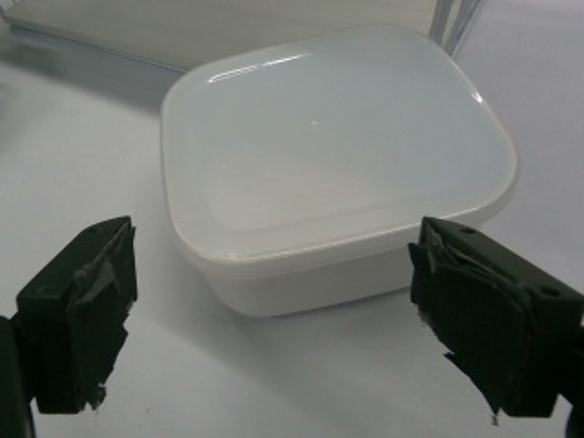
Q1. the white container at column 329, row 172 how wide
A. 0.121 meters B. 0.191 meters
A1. A

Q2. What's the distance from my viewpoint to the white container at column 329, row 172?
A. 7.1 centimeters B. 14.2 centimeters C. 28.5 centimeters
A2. B

